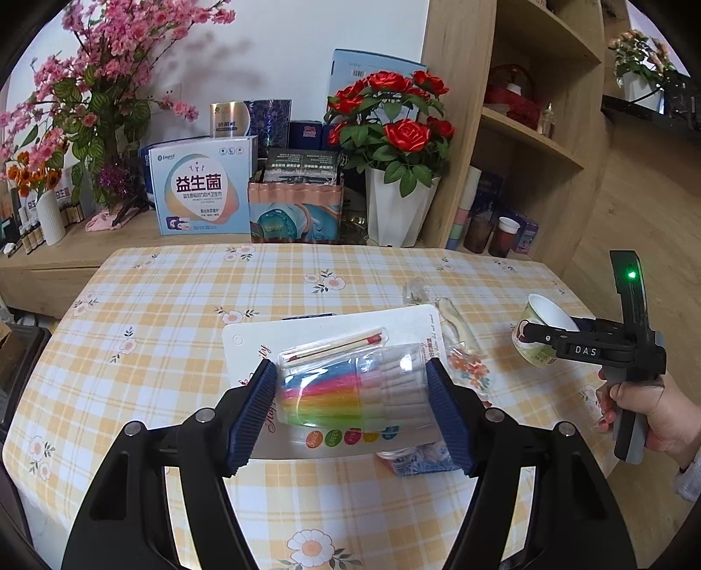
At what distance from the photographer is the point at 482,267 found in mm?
582

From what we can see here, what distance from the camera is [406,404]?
121 mm

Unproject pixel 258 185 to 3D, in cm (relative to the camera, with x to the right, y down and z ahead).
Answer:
(-18.1, -21.2, 49.1)

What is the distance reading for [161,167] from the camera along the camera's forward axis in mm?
476

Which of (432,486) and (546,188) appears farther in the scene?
(546,188)

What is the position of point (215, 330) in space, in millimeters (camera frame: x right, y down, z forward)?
(-182, 54, 335)

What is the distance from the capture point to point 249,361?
126 mm

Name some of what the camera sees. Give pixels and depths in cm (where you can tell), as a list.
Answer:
- cup [537, 313]
- marker pack [353, 391]: 12.0 cm

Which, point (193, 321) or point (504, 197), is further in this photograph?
point (504, 197)

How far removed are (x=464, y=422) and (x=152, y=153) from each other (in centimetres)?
72.8

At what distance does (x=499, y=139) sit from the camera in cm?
74.6

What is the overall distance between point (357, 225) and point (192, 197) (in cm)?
43.8

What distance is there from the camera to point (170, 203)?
0.54 m

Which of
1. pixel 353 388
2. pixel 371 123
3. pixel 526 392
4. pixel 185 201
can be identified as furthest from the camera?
pixel 185 201

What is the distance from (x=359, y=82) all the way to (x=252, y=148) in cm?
27.1

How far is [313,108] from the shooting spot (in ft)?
2.24

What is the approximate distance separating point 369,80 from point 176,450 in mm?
539

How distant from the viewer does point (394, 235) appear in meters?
0.61
